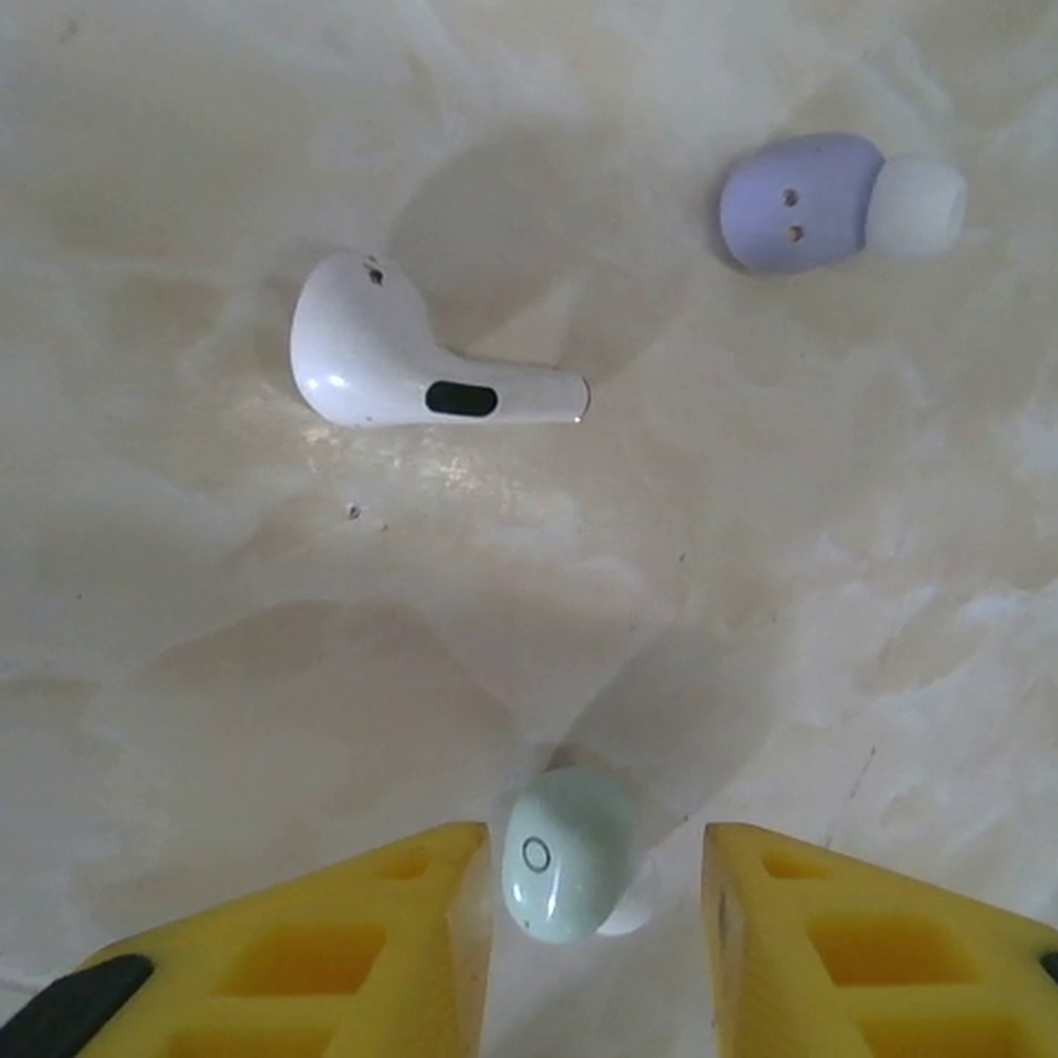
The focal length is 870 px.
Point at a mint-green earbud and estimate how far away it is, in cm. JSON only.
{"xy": [563, 856], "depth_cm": 10.4}
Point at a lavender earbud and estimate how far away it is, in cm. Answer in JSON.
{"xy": [832, 199], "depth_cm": 9.7}
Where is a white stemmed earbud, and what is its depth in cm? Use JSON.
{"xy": [406, 371], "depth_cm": 7.9}
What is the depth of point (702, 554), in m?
0.118
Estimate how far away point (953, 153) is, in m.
0.123
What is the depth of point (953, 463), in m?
0.138
